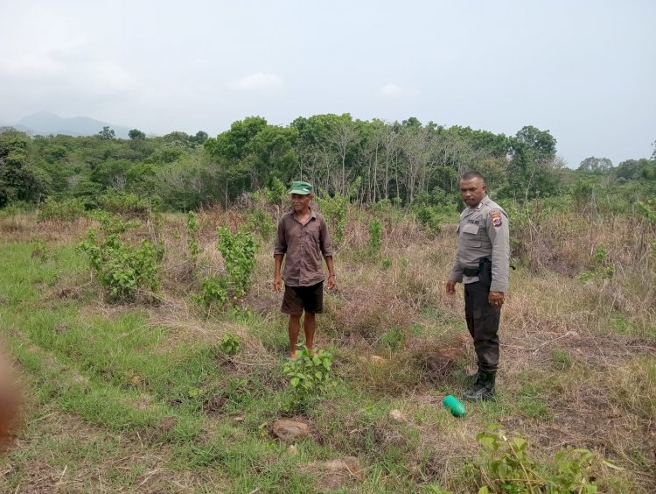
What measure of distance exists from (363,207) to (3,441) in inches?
390

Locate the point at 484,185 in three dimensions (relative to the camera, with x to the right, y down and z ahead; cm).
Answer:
(119, -47, 347)

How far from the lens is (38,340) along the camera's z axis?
452 cm

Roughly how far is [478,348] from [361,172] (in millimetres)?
21207

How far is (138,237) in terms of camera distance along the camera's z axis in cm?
1010

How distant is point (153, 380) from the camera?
3.77 metres

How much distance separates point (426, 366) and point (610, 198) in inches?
314

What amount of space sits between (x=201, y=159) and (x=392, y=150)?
10.4 m

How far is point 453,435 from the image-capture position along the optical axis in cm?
291

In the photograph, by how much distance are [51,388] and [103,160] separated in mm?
35120

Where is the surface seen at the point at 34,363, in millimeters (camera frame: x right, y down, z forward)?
(-2510, 999, 3889)

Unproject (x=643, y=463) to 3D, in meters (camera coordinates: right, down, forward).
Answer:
(1.88, 1.29, 2.71)

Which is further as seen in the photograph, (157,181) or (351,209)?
(157,181)

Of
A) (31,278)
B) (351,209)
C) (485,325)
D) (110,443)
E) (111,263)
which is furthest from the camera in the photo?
(351,209)

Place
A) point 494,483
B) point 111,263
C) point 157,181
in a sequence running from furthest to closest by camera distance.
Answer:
1. point 157,181
2. point 111,263
3. point 494,483

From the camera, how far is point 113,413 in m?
3.19

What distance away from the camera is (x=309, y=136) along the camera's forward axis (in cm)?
2616

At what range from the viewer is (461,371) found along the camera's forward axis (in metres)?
3.92

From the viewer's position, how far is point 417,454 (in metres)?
2.74

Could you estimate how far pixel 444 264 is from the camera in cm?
762

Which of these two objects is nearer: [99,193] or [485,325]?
[485,325]

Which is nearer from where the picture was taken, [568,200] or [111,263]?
[111,263]

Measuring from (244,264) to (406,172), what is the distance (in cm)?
2040
